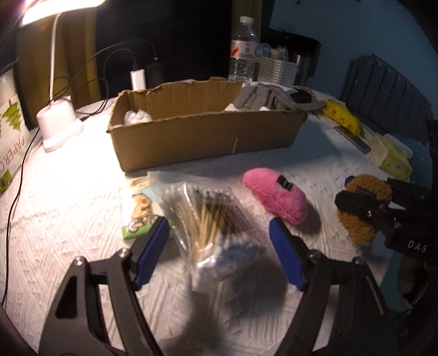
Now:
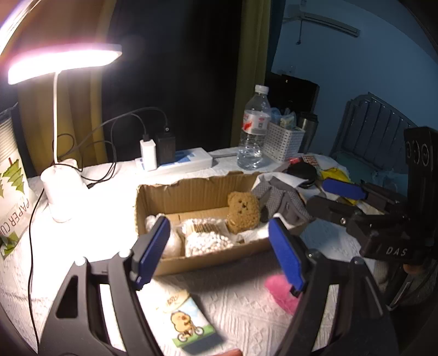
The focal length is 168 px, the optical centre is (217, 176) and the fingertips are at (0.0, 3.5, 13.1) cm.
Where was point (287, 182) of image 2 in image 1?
[274, 87]
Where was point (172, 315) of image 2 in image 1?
[132, 196]
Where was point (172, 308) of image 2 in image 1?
[135, 189]
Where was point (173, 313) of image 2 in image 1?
[133, 195]
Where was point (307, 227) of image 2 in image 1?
[300, 129]
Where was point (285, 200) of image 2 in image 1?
[272, 96]
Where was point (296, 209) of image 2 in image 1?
[284, 99]
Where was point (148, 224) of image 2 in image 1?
[127, 118]
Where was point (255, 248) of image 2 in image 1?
[240, 136]
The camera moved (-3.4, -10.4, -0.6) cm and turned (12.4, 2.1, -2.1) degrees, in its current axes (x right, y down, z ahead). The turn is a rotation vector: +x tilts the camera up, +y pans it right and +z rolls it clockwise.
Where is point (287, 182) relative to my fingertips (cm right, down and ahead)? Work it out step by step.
Same point in image 1: (274, 87)
Lens distortion: too large to triangulate
Depth by eye: about 29.5 cm
Right of the camera: about 13.0 cm
Down from the camera: about 1.1 cm
Offset = (right, down, depth) - fingertips = (13.0, 1.1, 29.5) - (0.0, 3.5, 13.1) = (13.0, -2.4, 16.4) cm
Between the fingers? no
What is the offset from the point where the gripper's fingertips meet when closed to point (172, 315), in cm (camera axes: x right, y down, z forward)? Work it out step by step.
Same point in image 1: (132, 196)
Lens distortion: too large to triangulate
Depth by eye: about 12.9 cm
Right of the camera: about -4.8 cm
Down from the camera: about 14.8 cm
Offset = (right, down, depth) - fingertips = (-4.8, 14.8, 12.9) - (0.0, 3.5, 13.1) = (-4.8, 11.3, -0.2) cm
Between the fingers? no
